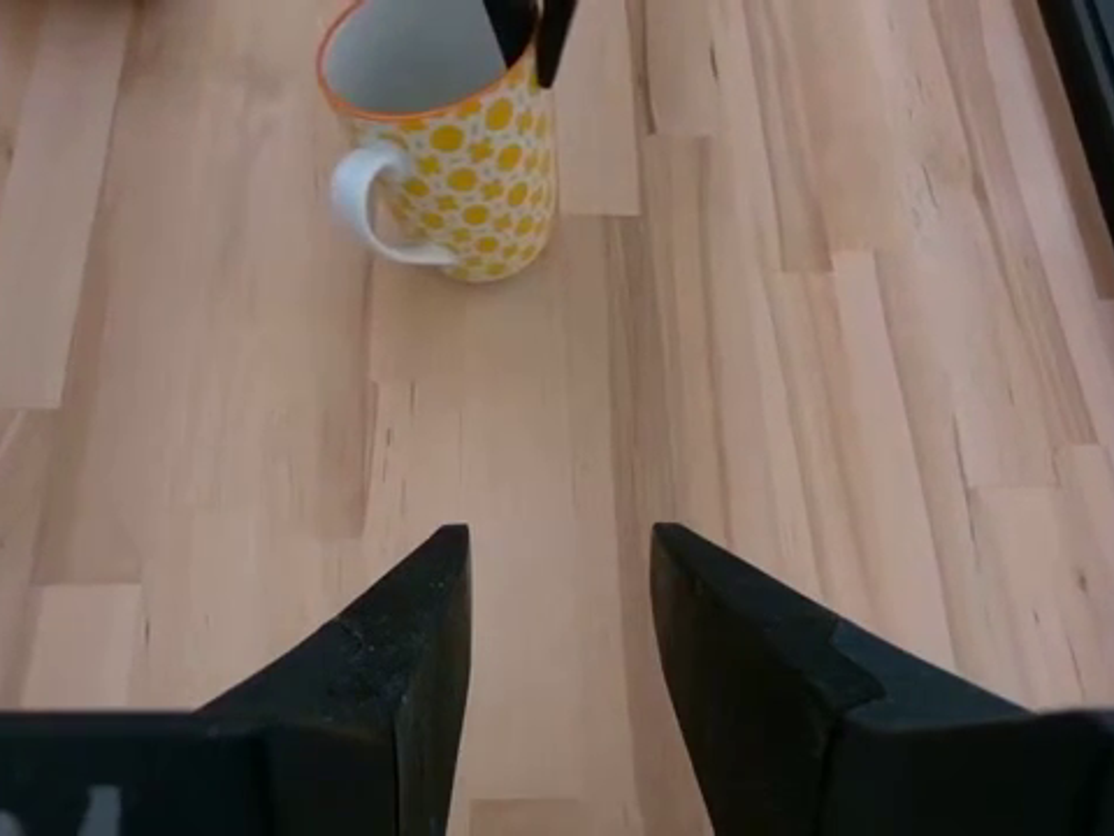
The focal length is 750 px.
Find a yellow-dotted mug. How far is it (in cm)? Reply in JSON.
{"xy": [449, 114], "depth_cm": 26.1}
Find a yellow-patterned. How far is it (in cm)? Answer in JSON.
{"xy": [469, 200], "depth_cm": 30.1}
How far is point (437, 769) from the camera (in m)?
0.079
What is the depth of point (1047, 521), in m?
0.343
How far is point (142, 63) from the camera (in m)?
0.400
